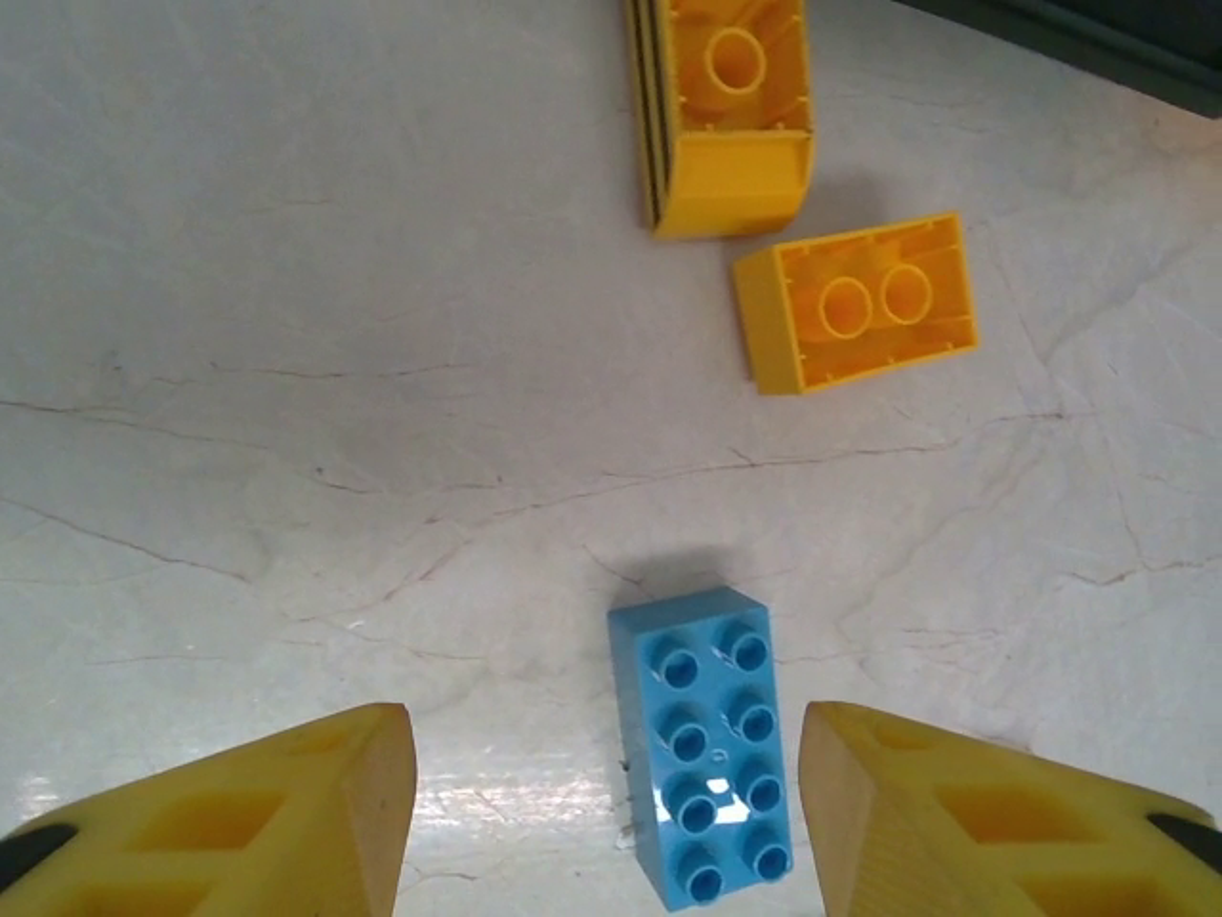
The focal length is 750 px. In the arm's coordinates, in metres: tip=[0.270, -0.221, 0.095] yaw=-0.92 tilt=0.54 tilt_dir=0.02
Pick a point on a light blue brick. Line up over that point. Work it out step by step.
Light blue brick: pixel (713, 765)
Going straight down, the gripper lands at: (489, 612)
Offset right in the image ≈ 0.044 m
Offset up in the image ≈ -0.033 m
Image right, in the arm's axes = (cos(yaw), sin(yaw)) = (cos(-0.92), sin(-0.92)) = (0.606, -0.796)
Image up, in the arm's axes = (-sin(yaw), cos(yaw)) = (0.796, 0.606)
Move = offset right × image right + offset up × image up = 0.044 × (0.606, -0.796) + (-0.033) × (0.796, 0.606) = (0.000, -0.055) m
Target = tip + move = (0.270, -0.221) + (0.000, -0.055) = (0.270, -0.276) m
Length of the move = √(0.000² + (-0.055)²) = 0.055 m
Lined up before the move (within 0.02 m)? 0.055 ≥ 0.02, so no
